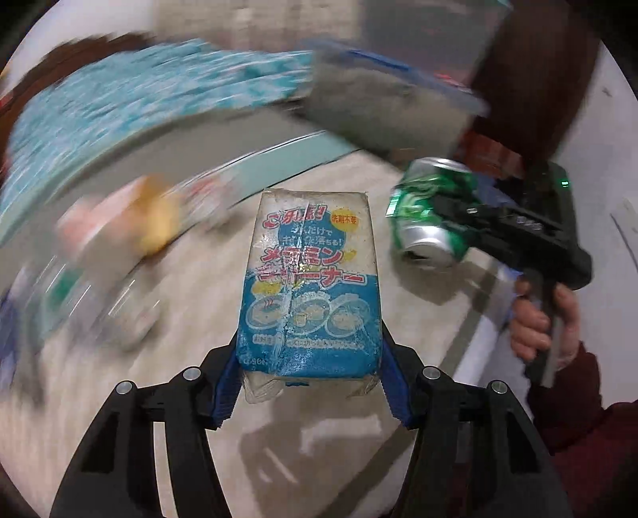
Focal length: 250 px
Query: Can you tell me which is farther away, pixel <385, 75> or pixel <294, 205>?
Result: pixel <385, 75>
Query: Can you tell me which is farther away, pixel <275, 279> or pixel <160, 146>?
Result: pixel <160, 146>
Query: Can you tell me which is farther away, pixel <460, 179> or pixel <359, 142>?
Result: pixel <359, 142>
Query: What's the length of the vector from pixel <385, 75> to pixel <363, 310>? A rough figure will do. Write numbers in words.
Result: five hundred twenty-four millimetres
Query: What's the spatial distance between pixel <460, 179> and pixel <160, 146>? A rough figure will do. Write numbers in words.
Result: four hundred forty-five millimetres
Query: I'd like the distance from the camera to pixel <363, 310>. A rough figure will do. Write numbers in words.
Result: ninety-eight millimetres
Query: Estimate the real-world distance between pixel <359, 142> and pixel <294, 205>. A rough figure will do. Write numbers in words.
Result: five hundred twenty-two millimetres
